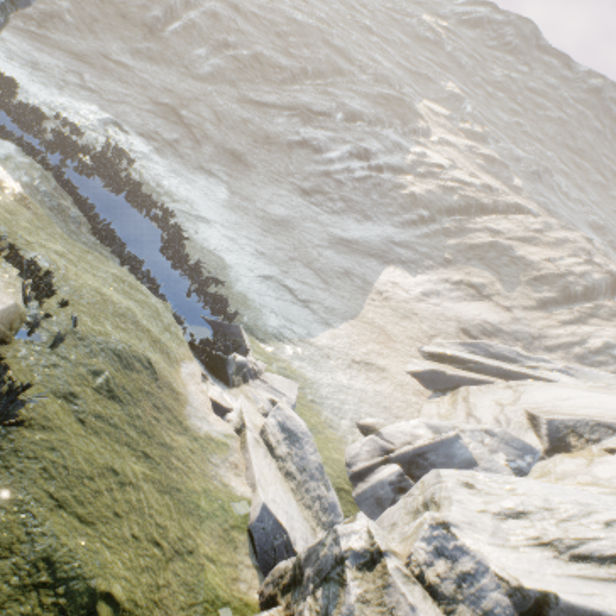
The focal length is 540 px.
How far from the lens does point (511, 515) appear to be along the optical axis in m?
9.03

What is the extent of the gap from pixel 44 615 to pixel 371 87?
50369 mm

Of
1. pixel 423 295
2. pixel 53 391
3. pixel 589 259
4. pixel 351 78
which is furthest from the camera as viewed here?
pixel 351 78

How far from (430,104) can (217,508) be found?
5917cm

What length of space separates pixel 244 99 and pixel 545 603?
32.7m

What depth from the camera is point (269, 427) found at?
1086 centimetres

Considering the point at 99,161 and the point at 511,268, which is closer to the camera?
the point at 99,161

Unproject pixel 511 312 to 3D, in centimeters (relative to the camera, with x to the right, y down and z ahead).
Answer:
(1093, 14, 2935)

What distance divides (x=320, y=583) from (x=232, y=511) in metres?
2.15

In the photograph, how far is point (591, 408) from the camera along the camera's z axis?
16980 millimetres

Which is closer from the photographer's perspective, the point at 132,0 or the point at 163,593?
the point at 163,593

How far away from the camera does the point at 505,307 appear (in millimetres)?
29486

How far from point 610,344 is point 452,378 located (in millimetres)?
13322

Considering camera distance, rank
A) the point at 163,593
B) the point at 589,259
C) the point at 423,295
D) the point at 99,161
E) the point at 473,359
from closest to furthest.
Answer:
the point at 163,593 < the point at 99,161 < the point at 473,359 < the point at 423,295 < the point at 589,259

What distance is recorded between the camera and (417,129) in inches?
1871

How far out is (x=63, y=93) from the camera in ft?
72.3

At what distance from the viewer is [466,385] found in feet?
66.8

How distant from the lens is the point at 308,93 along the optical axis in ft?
129

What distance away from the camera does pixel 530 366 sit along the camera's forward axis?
23045 millimetres

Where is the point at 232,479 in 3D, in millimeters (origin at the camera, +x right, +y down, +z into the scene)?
(-1204, 2712, 8792)

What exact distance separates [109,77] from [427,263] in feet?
63.3

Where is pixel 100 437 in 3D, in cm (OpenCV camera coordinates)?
(-255, 157, 672)

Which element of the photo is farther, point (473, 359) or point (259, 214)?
point (259, 214)
